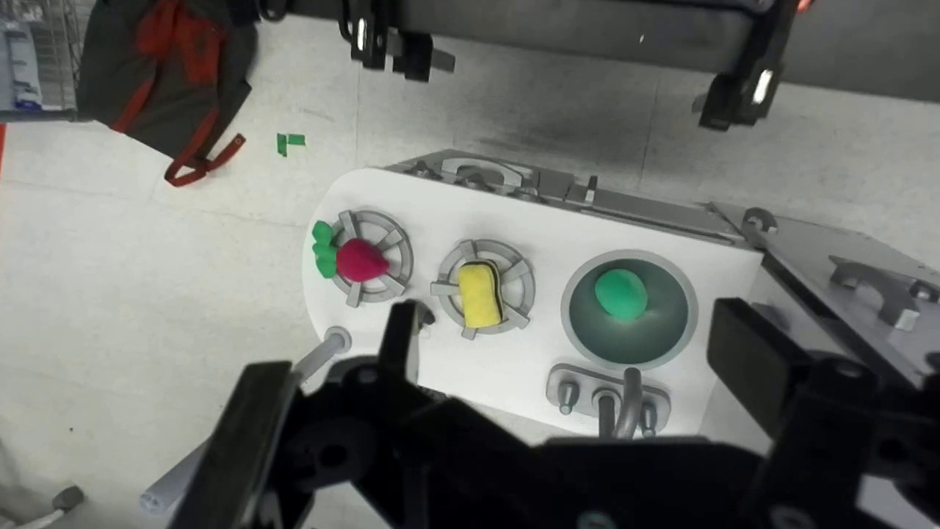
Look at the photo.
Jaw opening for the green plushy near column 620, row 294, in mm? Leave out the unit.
69
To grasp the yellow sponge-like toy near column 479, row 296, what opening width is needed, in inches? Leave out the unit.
1.8
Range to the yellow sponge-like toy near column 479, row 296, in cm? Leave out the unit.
65.9
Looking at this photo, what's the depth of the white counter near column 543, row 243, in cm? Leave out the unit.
68.1
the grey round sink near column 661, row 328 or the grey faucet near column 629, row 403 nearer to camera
grey faucet
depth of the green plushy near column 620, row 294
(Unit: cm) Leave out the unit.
67.1
